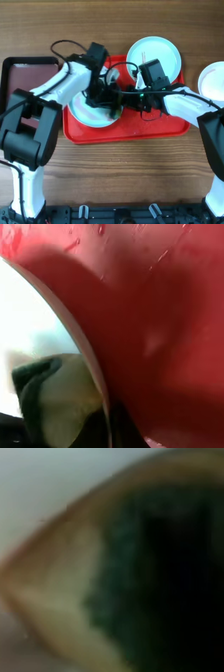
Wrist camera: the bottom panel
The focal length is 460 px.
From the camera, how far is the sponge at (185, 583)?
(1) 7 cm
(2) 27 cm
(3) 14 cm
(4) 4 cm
1
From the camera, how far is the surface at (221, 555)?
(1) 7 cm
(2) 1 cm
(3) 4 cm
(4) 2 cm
1
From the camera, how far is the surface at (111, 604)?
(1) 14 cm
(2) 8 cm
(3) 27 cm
2
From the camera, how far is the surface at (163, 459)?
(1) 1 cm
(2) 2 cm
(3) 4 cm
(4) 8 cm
4
